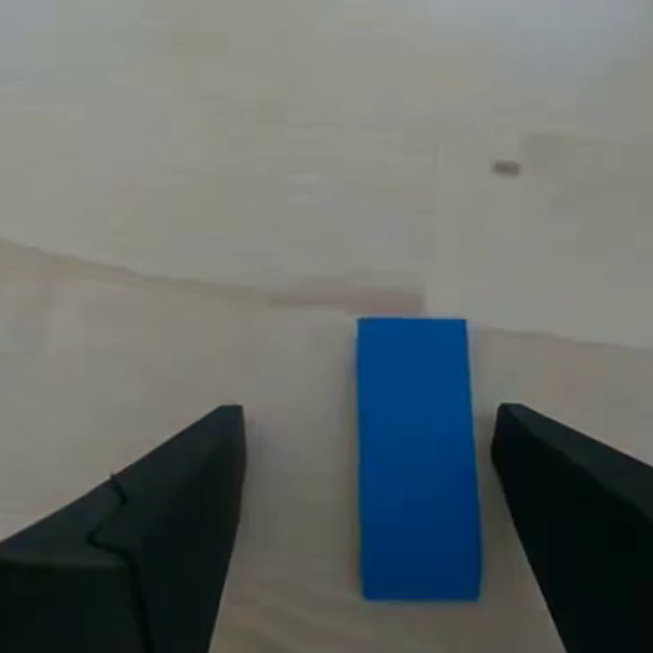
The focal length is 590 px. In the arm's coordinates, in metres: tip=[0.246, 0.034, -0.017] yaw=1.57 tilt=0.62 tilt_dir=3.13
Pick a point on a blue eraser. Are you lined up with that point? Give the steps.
Blue eraser: at (419, 456)
Going straight down, the gripper lands at: (374, 434)
Error right in the image ≈ 0.007 m
Error up in the image ≈ -0.005 m
Image right, in the arm's axes = (cos(yaw), sin(yaw)) = (cos(1.57), sin(1.57)) = (0.001, 1.000)
Image up, in the arm's axes = (-sin(yaw), cos(yaw)) = (-1.000, 0.001)
Move = error right · image right + error up · image up = 0.007 · (0.001, 1.000) + (-0.005) · (-1.000, 0.001) = (0.005, 0.007) m
Goal = tip + move = (0.246, 0.034) + (0.005, 0.007) = (0.251, 0.041) m
Distance to move = √(0.005² + 0.007²) = 0.009 m
Lined up (within 0.02 m)? 0.009 < 0.02, so yes
